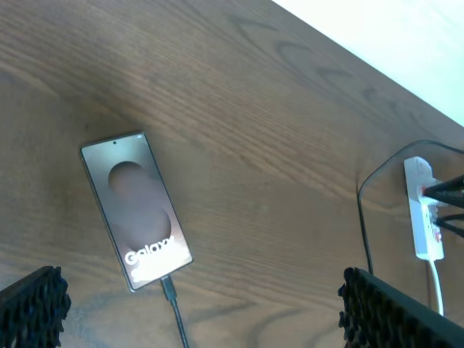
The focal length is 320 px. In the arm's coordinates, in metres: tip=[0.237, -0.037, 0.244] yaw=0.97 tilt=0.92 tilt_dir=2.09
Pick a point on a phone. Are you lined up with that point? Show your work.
Phone: at (154, 252)
Spot straight below the gripper: (78, 285)
Offset right in the image ≈ 0.071 m
Offset up in the image ≈ 0.035 m
Image right, in the arm's axes = (cos(yaw), sin(yaw)) = (cos(0.97), sin(0.97)) = (0.565, 0.825)
Image up, in the arm's axes = (-sin(yaw), cos(yaw)) = (-0.825, 0.565)
Move = offset right × image right + offset up × image up = 0.071 × (0.565, 0.825) + 0.035 × (-0.825, 0.565) = (0.011, 0.078) m
New position = tip + move = (0.237, -0.037) + (0.011, 0.078) = (0.248, 0.041) m
Length of the move = √(0.011² + 0.078²) = 0.079 m
Lined up (within 0.02 m)? 0.079 ≥ 0.02, so no
